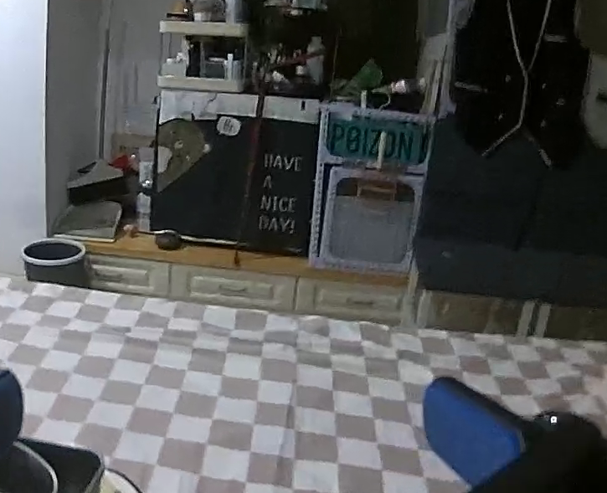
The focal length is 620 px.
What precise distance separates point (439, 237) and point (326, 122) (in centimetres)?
56.4

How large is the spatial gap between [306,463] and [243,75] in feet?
6.301

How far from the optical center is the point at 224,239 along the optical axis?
2.388 m

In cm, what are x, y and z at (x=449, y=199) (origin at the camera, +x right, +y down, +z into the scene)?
(50.8, -16.0, 212.2)

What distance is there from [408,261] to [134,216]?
3.769 feet

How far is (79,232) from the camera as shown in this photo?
2410mm

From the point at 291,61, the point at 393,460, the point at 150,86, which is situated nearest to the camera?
the point at 393,460

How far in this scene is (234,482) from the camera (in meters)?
0.491

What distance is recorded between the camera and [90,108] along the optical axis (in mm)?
2525

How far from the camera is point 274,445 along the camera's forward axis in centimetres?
54.5

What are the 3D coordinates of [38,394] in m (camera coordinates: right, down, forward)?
(-0.257, 0.148, 0.563)

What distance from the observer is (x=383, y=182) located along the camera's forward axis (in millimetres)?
2190

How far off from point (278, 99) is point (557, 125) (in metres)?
0.999

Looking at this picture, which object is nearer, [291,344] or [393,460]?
[393,460]

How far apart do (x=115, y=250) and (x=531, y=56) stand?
1.698 meters

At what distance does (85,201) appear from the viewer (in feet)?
8.338

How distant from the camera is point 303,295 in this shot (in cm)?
236.4

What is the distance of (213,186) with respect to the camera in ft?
7.656

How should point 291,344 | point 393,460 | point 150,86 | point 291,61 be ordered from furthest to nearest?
point 150,86 → point 291,61 → point 291,344 → point 393,460

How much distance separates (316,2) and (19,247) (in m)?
1.530

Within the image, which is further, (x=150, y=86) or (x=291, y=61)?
(x=150, y=86)

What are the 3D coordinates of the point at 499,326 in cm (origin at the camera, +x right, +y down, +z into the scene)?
(72.0, 29.1, 219.0)
